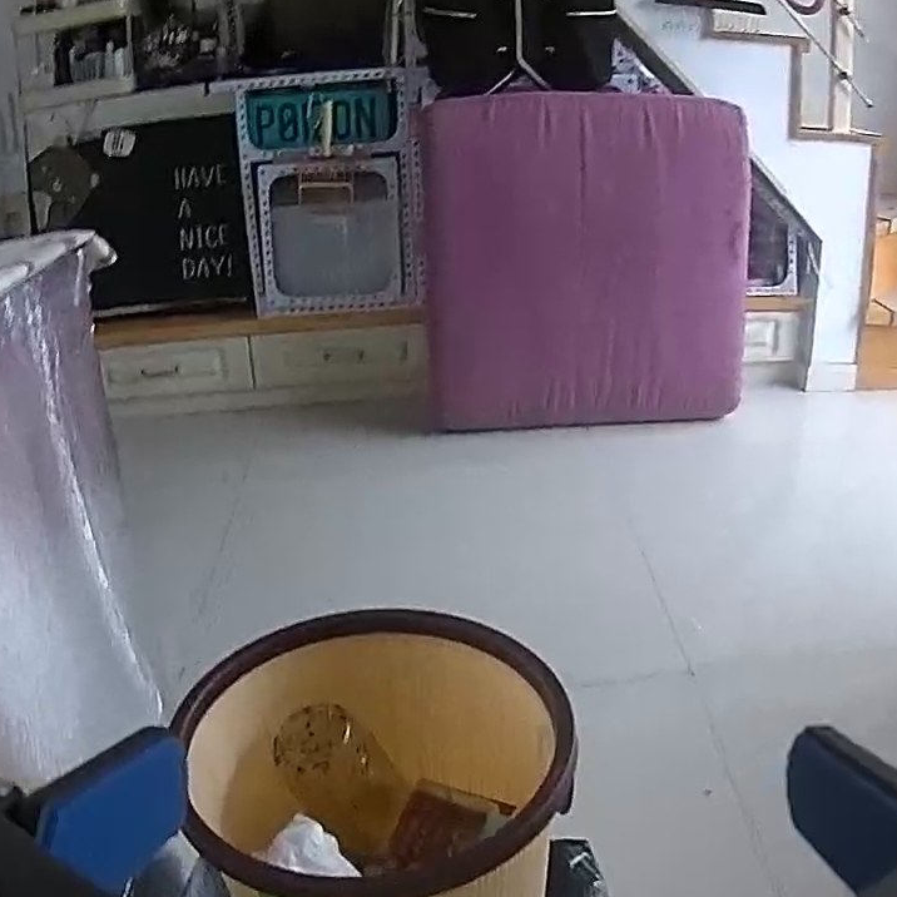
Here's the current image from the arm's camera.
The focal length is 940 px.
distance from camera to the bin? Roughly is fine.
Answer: Approximately 64 cm
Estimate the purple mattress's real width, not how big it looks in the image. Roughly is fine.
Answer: Approximately 72 cm
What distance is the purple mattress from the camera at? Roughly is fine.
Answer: Approximately 197 cm
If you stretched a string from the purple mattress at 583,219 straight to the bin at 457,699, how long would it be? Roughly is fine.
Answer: Approximately 154 cm
